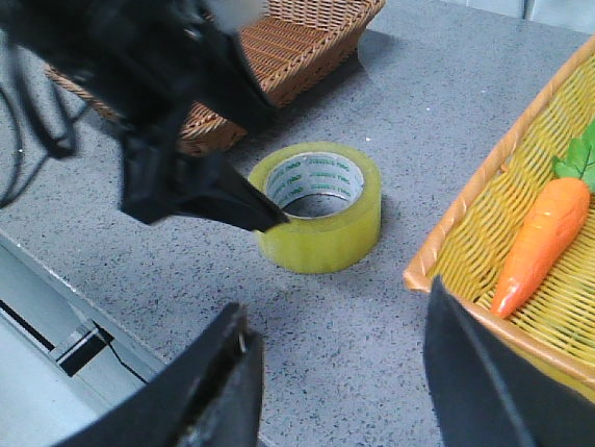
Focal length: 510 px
Q1. Would the toy carrot sit on the left once the photo is rotated through 180 degrees?
a) no
b) yes
A1. b) yes

Q2. If this image had been mistakenly mirrored left-to-right, on which side of the roll would the toy carrot appear, right or left?
a) right
b) left
A2. b) left

Q3. Moving the yellow basket at (x=590, y=328) which way, left or right, would make it more off-centre in the picture?
a) right
b) left
A3. a) right

Q4. Relative to the yellow basket at (x=590, y=328), is steering to the left a move away from or toward it?
a) away from
b) toward
A4. a) away from

